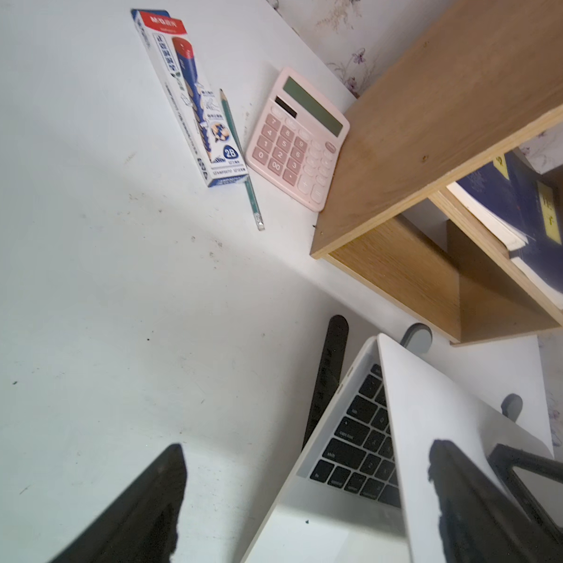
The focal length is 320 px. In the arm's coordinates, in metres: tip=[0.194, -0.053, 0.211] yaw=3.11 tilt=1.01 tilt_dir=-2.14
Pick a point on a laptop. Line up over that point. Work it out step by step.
Laptop: at (360, 439)
Spot straight below the gripper: (146, 421)
Error right in the picture ≈ 0.148 m
Error up in the picture ≈ -0.015 m
Picture right, in the arm's axes = (cos(yaw), sin(yaw)) = (cos(3.11), sin(3.11)) = (-1.000, 0.032)
Picture up, in the arm's axes = (-sin(yaw), cos(yaw)) = (-0.032, -1.000)
Move = error right × picture right + error up × picture up = 0.148 × (-1.000, 0.032) + (-0.015) × (-0.032, -1.000) = (-0.148, 0.020) m
Target = tip + move = (0.194, -0.053) + (-0.148, 0.020) = (0.046, -0.033) m
Distance to move = √((-0.148)² + 0.020²) = 0.149 m
Lined up to begin with (within 0.02 m)? 0.149 ≥ 0.02, so no
